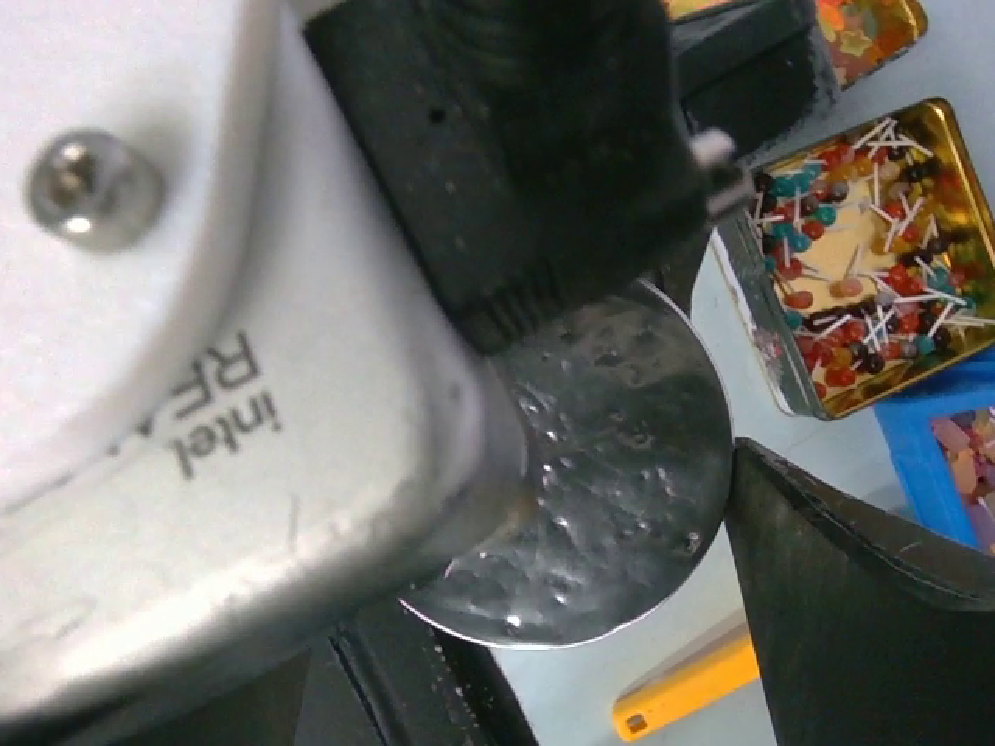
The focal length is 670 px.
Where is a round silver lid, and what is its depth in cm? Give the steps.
Pixel: (611, 376)
Endpoints: (528, 646), (664, 297)
Size in pixels = sqrt((664 - 528)^2 + (646 - 297)^2) = 375 px
Actual size: about 7.8 cm
Distance = focal length * actual size / size in pixels = 670 * 7.8 / 375 = 13.9 cm
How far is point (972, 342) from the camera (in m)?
0.480
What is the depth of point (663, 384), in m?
0.135
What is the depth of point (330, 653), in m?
0.432
